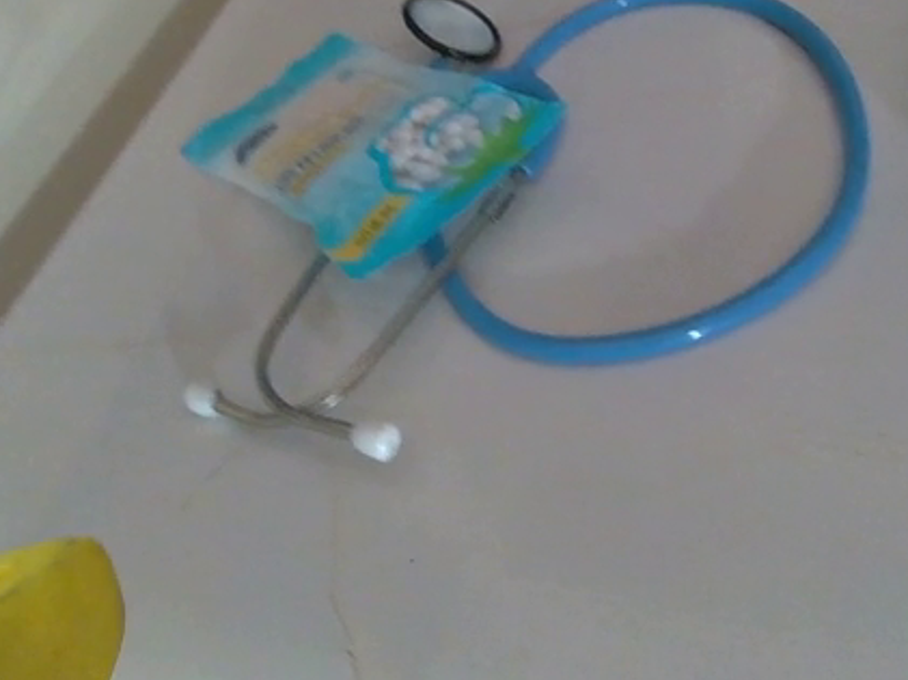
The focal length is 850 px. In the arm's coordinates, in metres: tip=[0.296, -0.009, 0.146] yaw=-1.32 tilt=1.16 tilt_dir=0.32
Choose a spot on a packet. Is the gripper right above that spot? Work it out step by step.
Packet: pixel (376, 147)
Where the gripper would land: below the picture
Offset right in the picture ≈ -0.075 m
Offset up in the picture ≈ 0.196 m
Picture right, in the arm's axes = (cos(yaw), sin(yaw)) = (cos(-1.32), sin(-1.32)) = (0.248, -0.969)
Picture up, in the arm's axes = (-sin(yaw), cos(yaw)) = (0.969, 0.248)
Move = offset right · picture right + offset up · picture up = -0.075 · (0.248, -0.969) + 0.196 · (0.969, 0.248) = (0.171, 0.121) m
Target = tip + move = (0.296, -0.009) + (0.171, 0.121) = (0.467, 0.112) m
Distance to move = √(0.171² + 0.121²) = 0.209 m
Lined up (within 0.02 m)? 0.209 ≥ 0.02, so no
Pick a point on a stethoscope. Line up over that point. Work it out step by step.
Stethoscope: pixel (850, 158)
Where the gripper would land: below the picture
Offset right in the picture ≈ 0.089 m
Offset up in the picture ≈ 0.183 m
Picture right, in the arm's axes = (cos(yaw), sin(yaw)) = (cos(-1.32), sin(-1.32)) = (0.248, -0.969)
Picture up, in the arm's axes = (-sin(yaw), cos(yaw)) = (0.969, 0.248)
Move = offset right · picture right + offset up · picture up = 0.089 · (0.248, -0.969) + 0.183 · (0.969, 0.248) = (0.199, -0.041) m
Target = tip + move = (0.296, -0.009) + (0.199, -0.041) = (0.495, -0.050) m
Distance to move = √(0.199² + (-0.041)²) = 0.203 m
Lined up already (within 0.02 m)? 0.203 ≥ 0.02, so no
